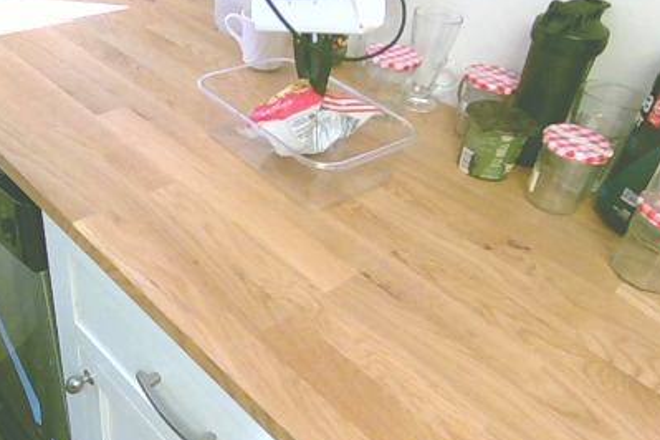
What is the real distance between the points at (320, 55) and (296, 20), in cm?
5.1
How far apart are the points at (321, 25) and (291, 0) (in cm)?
5.9
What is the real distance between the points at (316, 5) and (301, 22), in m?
0.032
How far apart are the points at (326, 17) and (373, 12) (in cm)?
6.0
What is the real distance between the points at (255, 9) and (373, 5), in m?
0.189
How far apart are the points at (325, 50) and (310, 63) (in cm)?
2.5
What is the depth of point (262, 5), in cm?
82.9
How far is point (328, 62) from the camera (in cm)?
79.8
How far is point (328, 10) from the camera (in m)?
0.742
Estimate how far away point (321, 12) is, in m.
0.751
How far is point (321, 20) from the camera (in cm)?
75.4
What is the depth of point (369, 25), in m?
0.715
